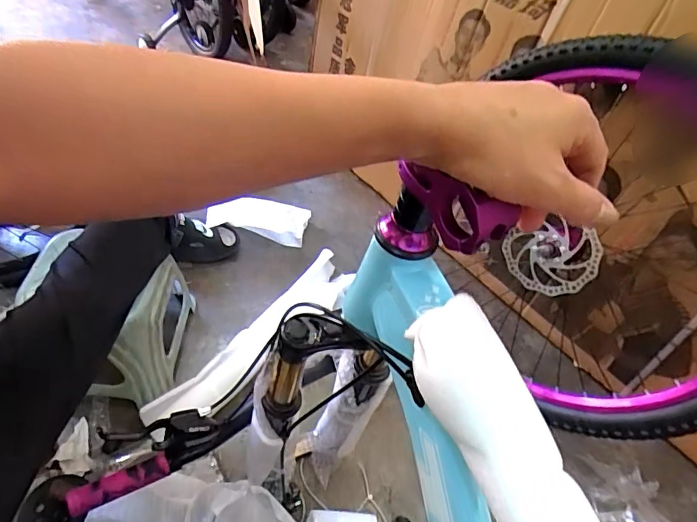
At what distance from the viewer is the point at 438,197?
1.053 feet

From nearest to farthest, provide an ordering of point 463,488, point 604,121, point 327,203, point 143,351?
point 463,488, point 143,351, point 604,121, point 327,203

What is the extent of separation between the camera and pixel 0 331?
55.3 cm

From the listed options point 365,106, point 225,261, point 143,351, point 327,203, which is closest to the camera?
point 365,106

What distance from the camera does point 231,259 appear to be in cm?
111.4

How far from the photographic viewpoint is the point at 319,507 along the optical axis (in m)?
0.795

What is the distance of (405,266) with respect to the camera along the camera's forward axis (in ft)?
1.247

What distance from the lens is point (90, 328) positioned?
0.625 m

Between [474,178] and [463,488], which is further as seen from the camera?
[463,488]

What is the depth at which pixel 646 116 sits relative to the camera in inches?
30.75

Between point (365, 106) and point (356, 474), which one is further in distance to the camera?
point (356, 474)

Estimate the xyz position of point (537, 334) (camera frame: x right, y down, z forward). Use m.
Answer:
(0.404, 0.160, 1.104)

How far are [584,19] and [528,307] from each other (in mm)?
557

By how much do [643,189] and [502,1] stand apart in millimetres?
426

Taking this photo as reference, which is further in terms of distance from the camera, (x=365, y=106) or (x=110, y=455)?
(x=110, y=455)

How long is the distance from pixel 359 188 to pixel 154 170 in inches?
49.45

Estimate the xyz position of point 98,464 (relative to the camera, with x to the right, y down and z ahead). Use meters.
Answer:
(-0.426, 0.345, 0.776)

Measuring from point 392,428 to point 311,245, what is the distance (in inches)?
20.49

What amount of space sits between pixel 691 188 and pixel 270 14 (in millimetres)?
1694

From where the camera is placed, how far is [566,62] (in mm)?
807

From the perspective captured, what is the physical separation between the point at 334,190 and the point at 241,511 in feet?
3.123

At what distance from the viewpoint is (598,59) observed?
0.784m

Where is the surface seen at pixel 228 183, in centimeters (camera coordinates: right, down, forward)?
(-6.7, -4.3, 25.8)
